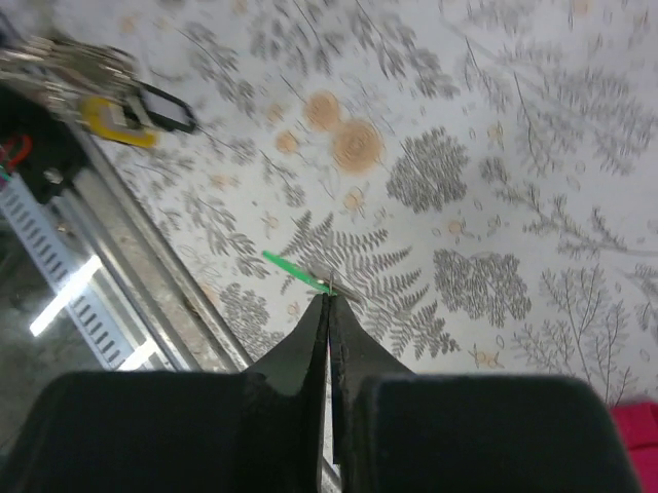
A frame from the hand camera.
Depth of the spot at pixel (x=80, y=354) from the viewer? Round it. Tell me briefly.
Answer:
Relative to the camera, the spot at pixel (x=80, y=354) sits at a depth of 39 cm.
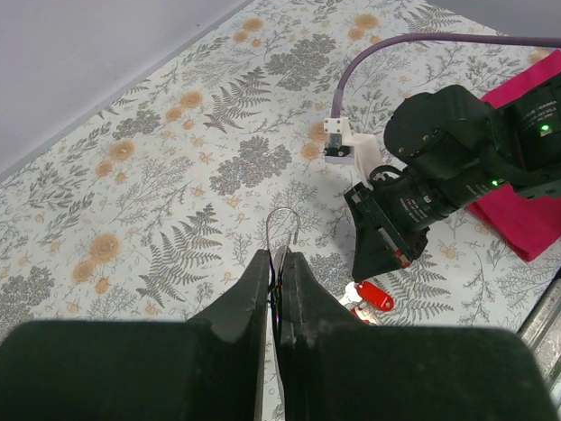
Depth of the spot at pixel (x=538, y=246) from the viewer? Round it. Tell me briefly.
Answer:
Relative to the camera, the spot at pixel (x=538, y=246) sits at a depth of 43 cm.
